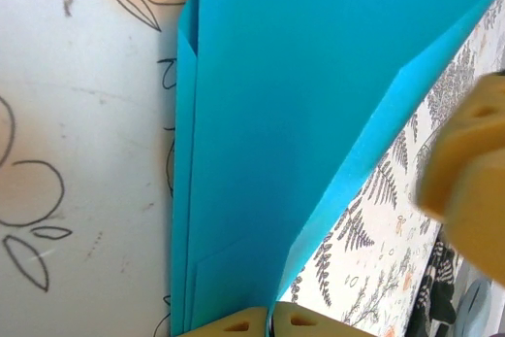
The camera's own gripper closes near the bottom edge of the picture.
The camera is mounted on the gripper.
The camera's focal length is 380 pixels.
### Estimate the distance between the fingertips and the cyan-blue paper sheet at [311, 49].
~6.4 centimeters

